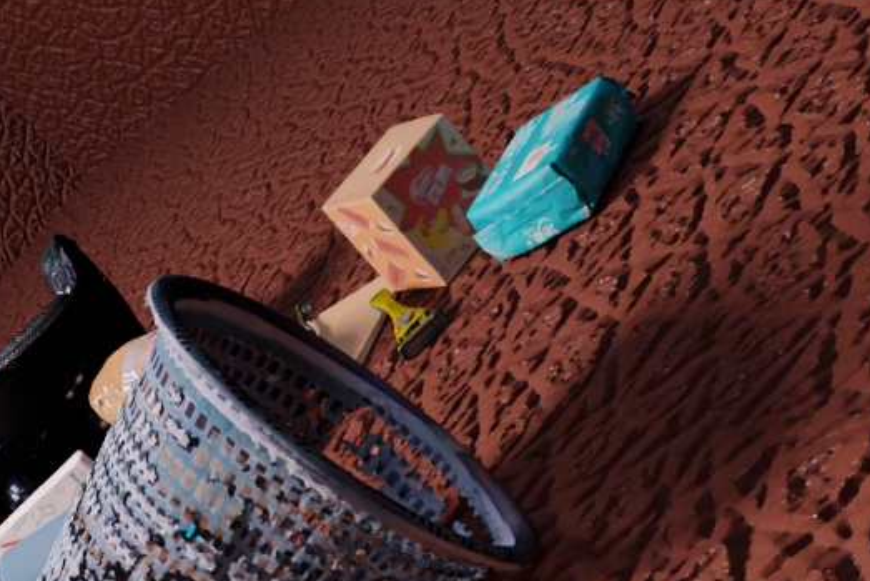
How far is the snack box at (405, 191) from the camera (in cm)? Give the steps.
Endpoints: (361, 256), (477, 155)
Actual span ≈ 11.7 cm
Span in pixels = √((477 - 361)² + (256 - 155)²) = 154 px
Focal length ≈ 1530 px
Depth = focal length × actual span / span in pixels = 1530 × 11.7 / 154 = 116.2 cm
